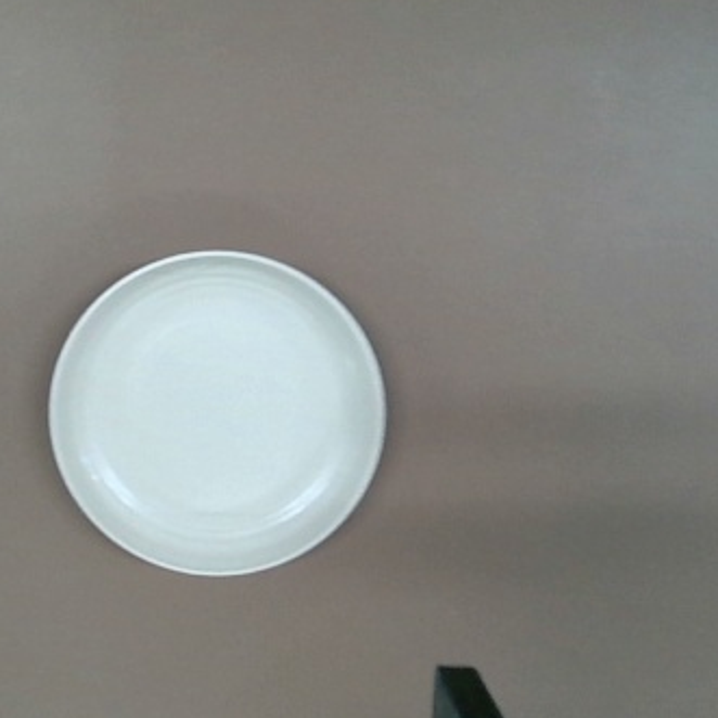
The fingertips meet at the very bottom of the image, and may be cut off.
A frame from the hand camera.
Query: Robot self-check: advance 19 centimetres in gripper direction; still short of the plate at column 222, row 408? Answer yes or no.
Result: Yes.
